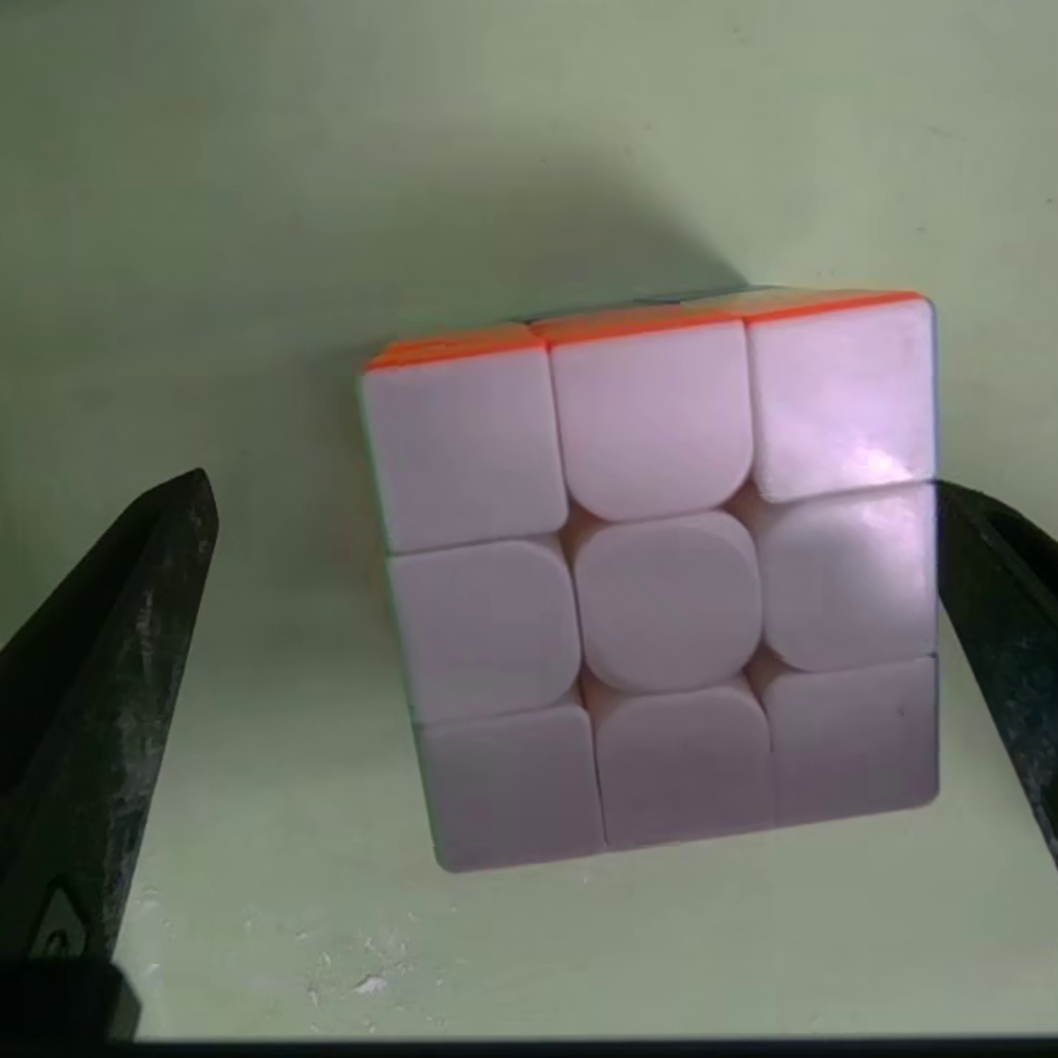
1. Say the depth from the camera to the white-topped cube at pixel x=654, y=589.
~9.5 cm
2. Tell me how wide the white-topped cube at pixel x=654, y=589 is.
~1.9 cm
